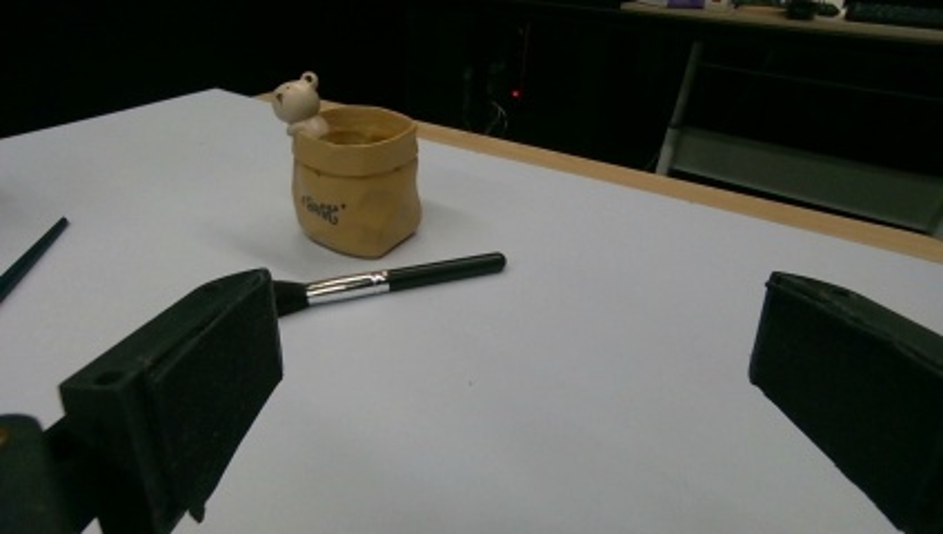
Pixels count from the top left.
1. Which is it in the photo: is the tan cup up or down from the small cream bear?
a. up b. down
b.
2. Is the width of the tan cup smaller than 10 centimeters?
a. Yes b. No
a.
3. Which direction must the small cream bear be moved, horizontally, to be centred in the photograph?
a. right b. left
a.
